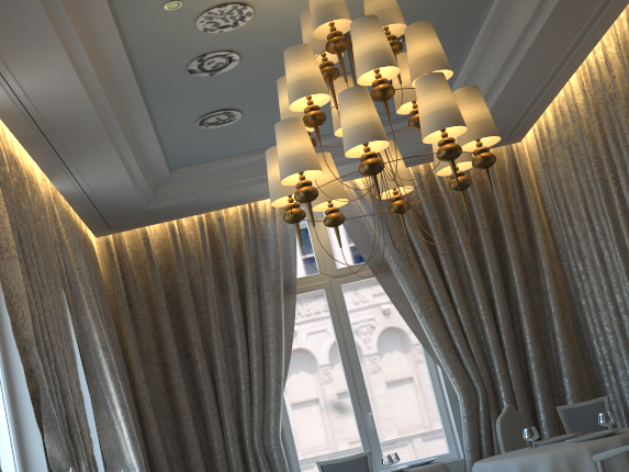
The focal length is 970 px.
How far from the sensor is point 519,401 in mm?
10630

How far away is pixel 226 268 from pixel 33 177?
9.81 feet

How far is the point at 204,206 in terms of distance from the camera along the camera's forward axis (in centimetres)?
1077

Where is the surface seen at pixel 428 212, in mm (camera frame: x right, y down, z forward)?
(1273, -259, 11143)

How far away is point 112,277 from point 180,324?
3.07ft

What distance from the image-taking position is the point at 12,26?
5.81m

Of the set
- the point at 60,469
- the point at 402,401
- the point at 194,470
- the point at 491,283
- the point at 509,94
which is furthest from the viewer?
the point at 402,401

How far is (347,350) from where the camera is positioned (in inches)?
441

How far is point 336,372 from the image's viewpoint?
57.6ft

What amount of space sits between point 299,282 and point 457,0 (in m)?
4.47

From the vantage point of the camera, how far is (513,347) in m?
10.8

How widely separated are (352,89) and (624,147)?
13.9 ft

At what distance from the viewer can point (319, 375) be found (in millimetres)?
17522

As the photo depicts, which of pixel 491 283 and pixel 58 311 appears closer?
pixel 58 311

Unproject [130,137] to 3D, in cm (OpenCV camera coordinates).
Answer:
(-163, -87, 856)

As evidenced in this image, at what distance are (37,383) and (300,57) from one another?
118 inches

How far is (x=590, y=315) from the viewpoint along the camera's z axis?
10.7 m

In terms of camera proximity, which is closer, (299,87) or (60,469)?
(299,87)

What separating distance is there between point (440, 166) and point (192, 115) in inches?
120

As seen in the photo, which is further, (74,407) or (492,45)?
(492,45)

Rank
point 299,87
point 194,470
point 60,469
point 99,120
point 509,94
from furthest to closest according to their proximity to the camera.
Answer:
1. point 194,470
2. point 509,94
3. point 99,120
4. point 60,469
5. point 299,87

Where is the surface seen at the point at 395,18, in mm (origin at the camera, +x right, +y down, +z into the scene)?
(503, -1366, 6271)

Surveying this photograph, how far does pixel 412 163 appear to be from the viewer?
36.4 ft
